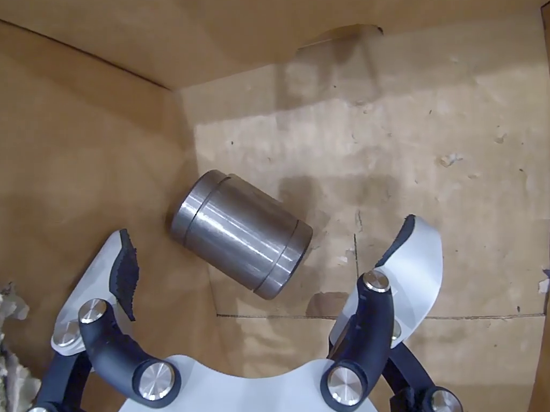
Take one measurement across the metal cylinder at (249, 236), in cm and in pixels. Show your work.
Physical span ≈ 6.7 cm
Opposite edges: (187, 194), (296, 267)
Span in pixels = √((296 − 187)² + (267 − 194)²) = 131 px
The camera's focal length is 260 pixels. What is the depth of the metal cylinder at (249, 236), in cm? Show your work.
Distance = focal length × physical span ÷ span in pixels = 260 × 6.7 ÷ 131 = 13.3 cm
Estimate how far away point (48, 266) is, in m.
0.10
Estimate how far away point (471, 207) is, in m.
0.14
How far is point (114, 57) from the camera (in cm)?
12.6
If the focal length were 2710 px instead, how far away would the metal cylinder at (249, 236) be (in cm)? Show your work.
Distance = focal length × physical span ÷ span in pixels = 2710 × 6.7 ÷ 131 = 138.6 cm
